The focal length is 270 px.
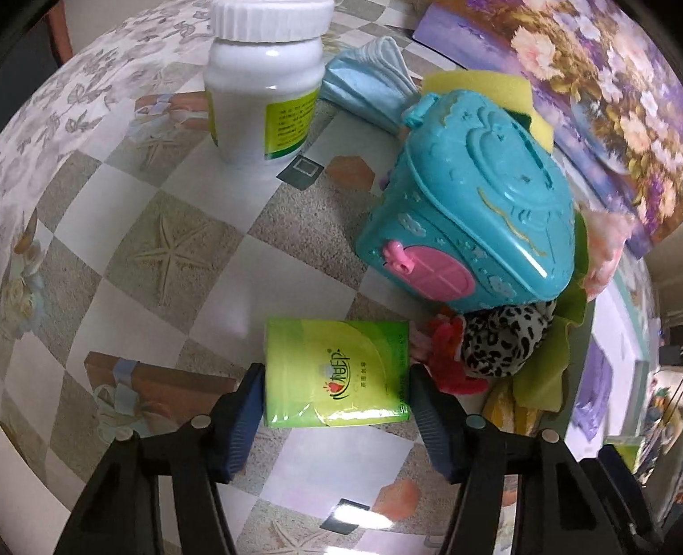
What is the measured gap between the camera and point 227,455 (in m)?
0.060

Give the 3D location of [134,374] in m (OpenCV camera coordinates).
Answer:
(-0.104, 0.046, 0.101)

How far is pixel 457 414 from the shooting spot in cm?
7.8

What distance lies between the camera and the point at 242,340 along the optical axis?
12.1cm

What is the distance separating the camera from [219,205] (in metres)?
0.136

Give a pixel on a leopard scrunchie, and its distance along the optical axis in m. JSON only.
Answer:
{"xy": [506, 340], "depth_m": 0.111}

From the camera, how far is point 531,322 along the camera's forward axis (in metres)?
0.103

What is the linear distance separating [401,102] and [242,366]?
0.599 feet

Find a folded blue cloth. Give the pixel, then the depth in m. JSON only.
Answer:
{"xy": [372, 87], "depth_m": 0.146}

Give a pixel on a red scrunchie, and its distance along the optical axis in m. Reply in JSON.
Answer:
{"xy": [448, 362], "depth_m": 0.120}

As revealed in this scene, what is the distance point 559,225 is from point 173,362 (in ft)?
0.576

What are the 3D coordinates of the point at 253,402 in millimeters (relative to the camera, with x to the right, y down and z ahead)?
(-33, 46, 90)

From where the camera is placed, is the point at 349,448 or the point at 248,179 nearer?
the point at 349,448

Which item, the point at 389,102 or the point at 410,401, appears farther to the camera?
the point at 389,102

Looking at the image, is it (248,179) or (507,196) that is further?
(248,179)

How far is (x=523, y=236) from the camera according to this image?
68 mm

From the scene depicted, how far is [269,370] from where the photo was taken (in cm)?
9.9

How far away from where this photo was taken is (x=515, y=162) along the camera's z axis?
0.074m

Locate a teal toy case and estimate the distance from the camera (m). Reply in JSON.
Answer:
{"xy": [474, 216], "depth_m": 0.070}

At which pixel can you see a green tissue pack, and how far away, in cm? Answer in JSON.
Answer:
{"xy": [337, 371], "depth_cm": 10.4}

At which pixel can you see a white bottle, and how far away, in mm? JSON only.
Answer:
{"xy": [265, 82], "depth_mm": 87}

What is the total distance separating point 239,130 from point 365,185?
0.083 meters

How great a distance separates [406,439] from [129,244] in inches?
7.36
